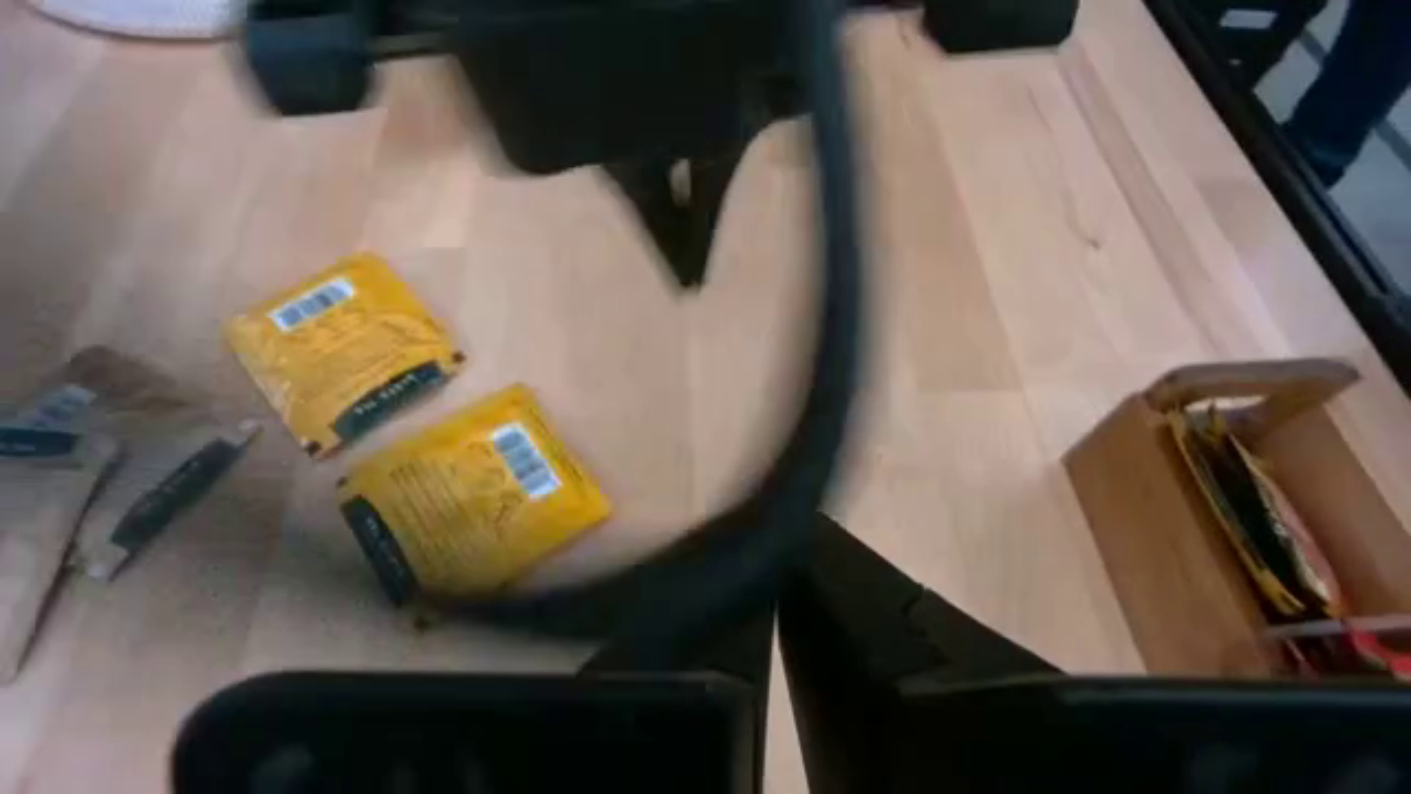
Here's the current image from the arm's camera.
### Is the width of the yellow sachet @ x=345, y=351 above 0.2 m? Answer yes or no.
no

